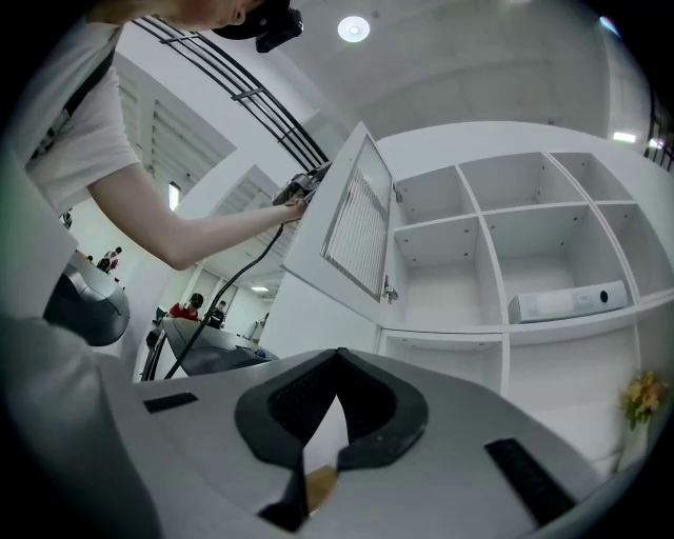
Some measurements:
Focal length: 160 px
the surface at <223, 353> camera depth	16 inches.
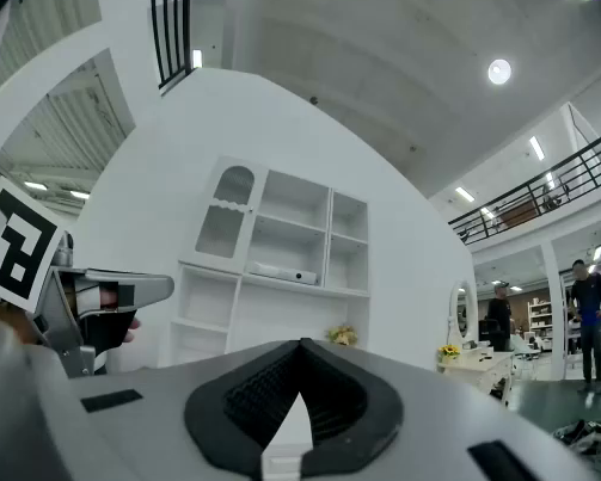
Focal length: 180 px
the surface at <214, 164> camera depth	48 inches.
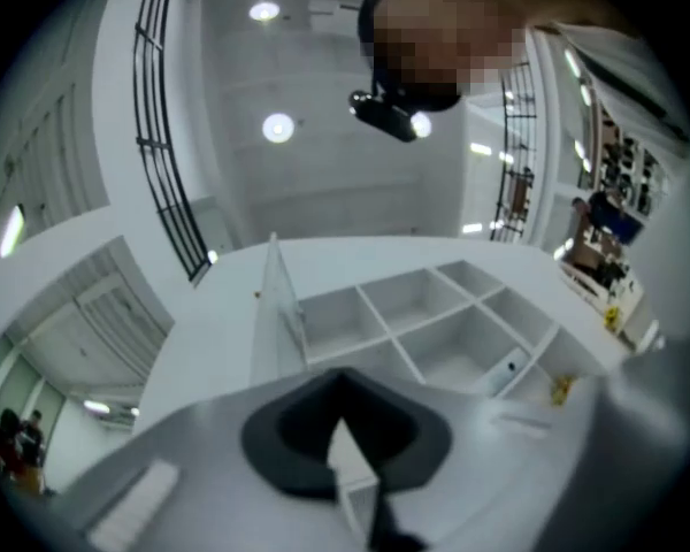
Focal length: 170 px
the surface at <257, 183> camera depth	137 inches.
